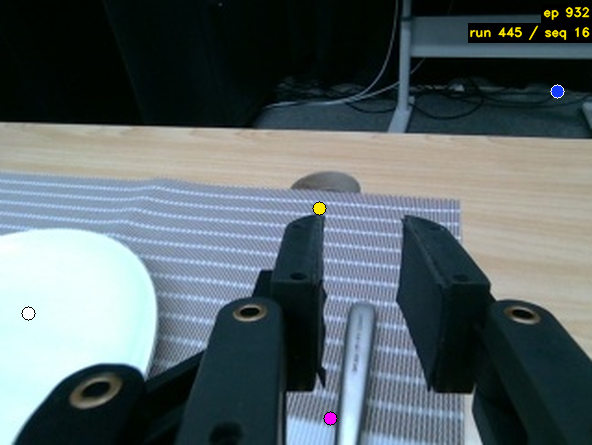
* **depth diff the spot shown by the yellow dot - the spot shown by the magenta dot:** 10.4 centimetres
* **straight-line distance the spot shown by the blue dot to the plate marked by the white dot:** 197.7 centimetres
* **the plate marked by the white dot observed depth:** 22.7 centimetres
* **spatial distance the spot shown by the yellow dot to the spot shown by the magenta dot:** 13.6 centimetres
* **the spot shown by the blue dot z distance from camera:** 162.2 centimetres
